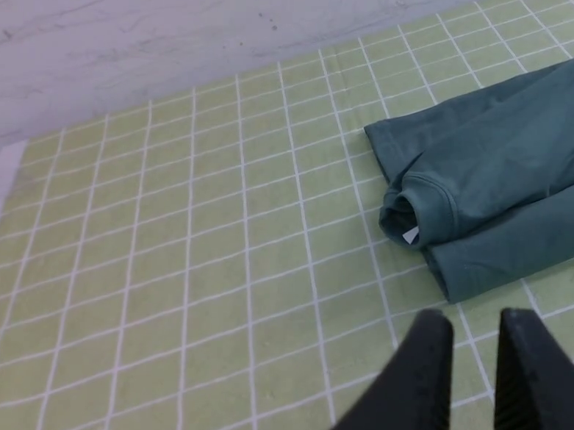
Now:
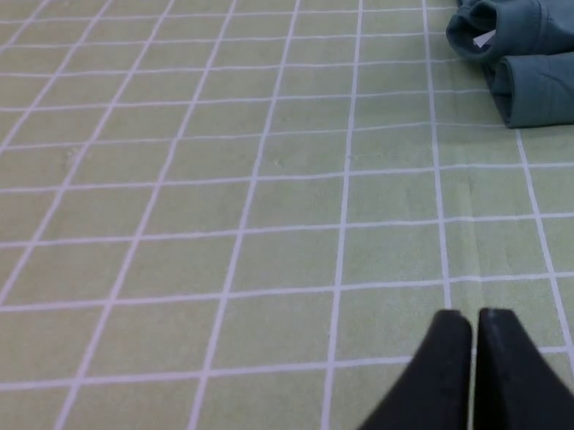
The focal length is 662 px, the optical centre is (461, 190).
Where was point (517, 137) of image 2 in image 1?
[459, 311]
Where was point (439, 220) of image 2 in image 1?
hidden
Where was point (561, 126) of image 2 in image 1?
[493, 290]
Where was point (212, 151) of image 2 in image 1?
[212, 397]
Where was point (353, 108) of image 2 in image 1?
[318, 316]
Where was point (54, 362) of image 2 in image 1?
out of view
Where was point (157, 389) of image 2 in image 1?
out of view
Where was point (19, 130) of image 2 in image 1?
[45, 419]
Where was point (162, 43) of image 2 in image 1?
[138, 286]
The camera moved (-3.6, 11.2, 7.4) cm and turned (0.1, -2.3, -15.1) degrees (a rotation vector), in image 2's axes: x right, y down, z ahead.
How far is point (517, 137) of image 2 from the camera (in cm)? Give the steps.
Match in image 1: (459, 311)
Lens distortion: small
Corrected for the turn = (459, 311) rotated by (-0.1, 2.3, 15.1) degrees = (454, 311)
Shift in y = 311 − 137 = 174 px
Pixels from centre = 311 − 190 = 121 px
Depth = (focal length × move down − pixels from centre × move ahead) / shift = (662 × 11.2 − 121 × 7.4) / 174 = (7414.4 − 895.4) / 174 = 6519 / 174 = 37.5 cm
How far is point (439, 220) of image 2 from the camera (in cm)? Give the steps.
Match in image 1: hidden, so can't triangulate
Depth ≈ 32.1 cm
